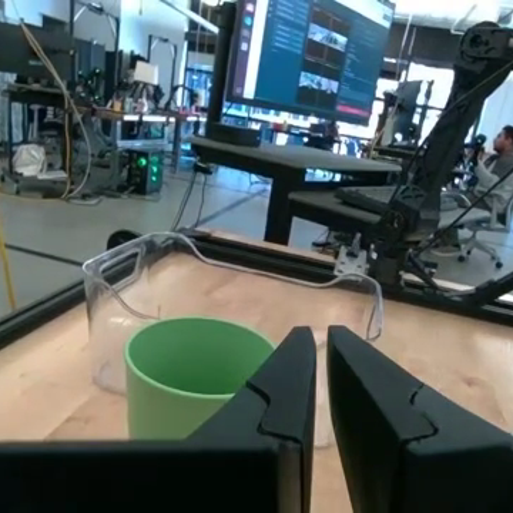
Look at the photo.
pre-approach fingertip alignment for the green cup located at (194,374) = 61 mm left, then 110 mm down
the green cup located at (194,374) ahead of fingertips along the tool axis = 151 mm
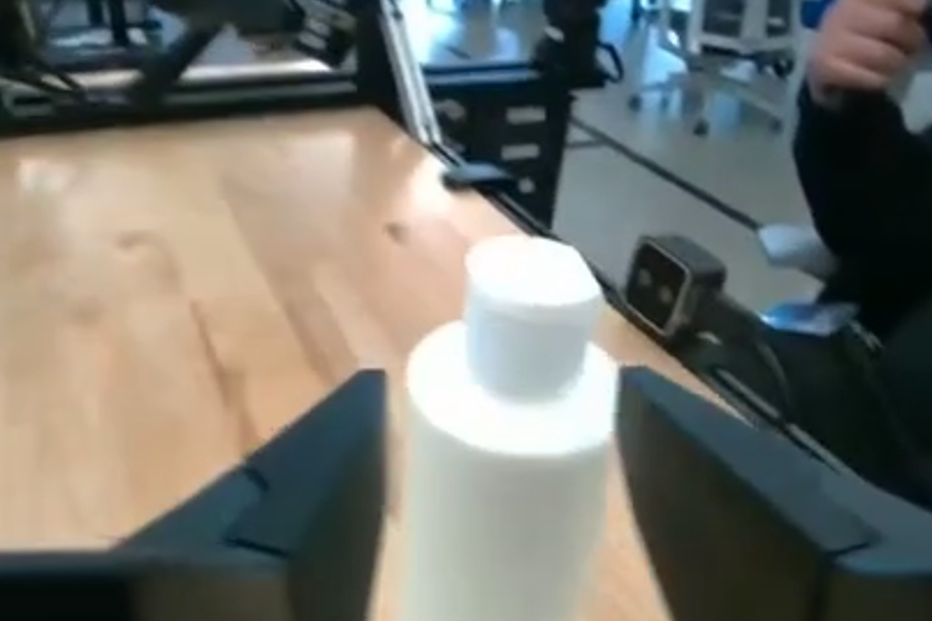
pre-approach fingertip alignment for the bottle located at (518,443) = 6 mm right, then 24 mm down
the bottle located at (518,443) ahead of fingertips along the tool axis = 23 mm
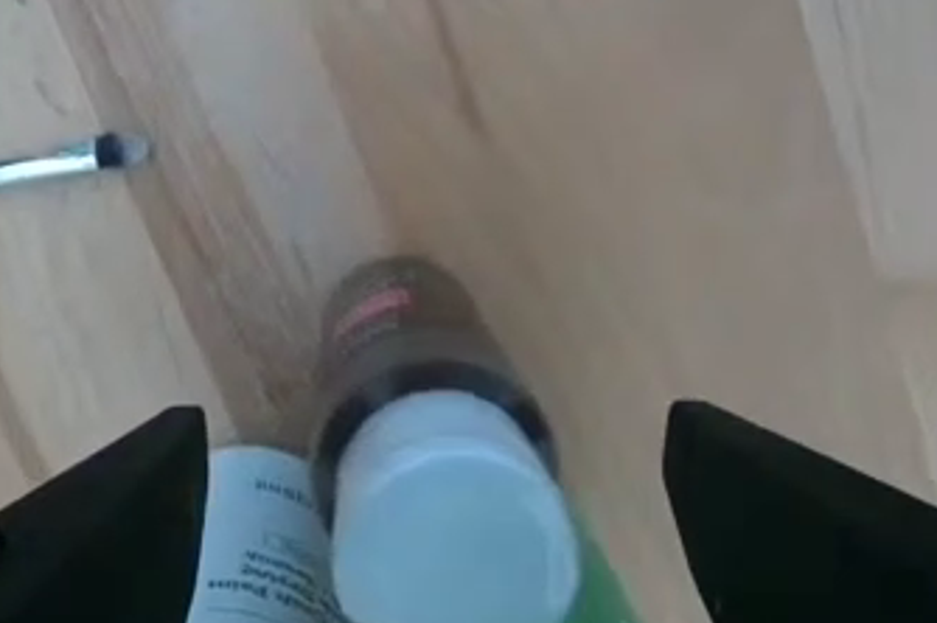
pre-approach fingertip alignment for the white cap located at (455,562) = 1 mm right, then 5 mm down
